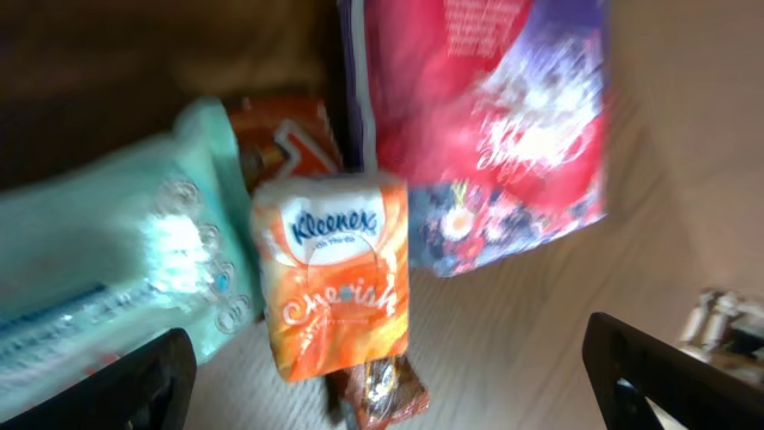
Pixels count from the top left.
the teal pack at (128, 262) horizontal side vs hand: left
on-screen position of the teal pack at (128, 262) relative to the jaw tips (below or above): above
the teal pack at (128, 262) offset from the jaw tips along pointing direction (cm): 2
